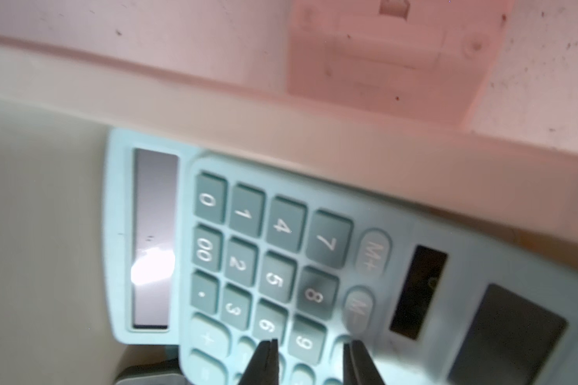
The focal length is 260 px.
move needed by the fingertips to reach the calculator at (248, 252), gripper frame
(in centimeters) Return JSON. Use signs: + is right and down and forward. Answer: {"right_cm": -2.8, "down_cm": -2.5, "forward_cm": 2.4}
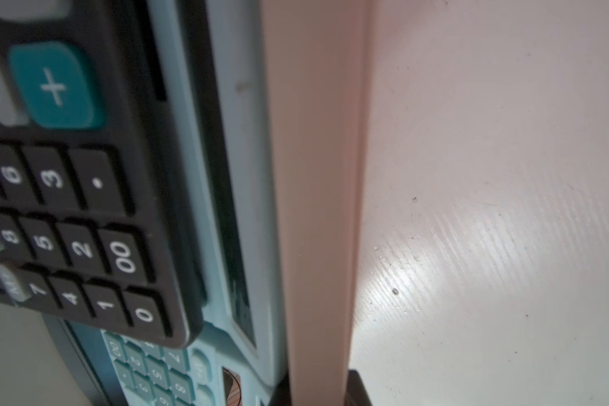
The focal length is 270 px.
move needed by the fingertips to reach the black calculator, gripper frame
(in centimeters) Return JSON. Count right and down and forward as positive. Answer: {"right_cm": -7.9, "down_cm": -5.3, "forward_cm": 1.3}
